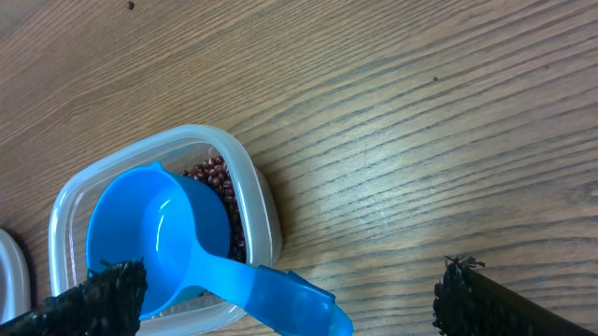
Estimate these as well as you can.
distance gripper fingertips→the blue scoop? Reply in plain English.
I'd put it at 0.153 m.
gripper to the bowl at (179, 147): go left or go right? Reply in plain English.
Left, as far as I can tell.
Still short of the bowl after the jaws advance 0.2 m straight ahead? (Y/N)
N
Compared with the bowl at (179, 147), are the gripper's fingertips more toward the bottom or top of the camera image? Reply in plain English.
The gripper's fingertips are closer to the bottom edge than the bowl at (179, 147).
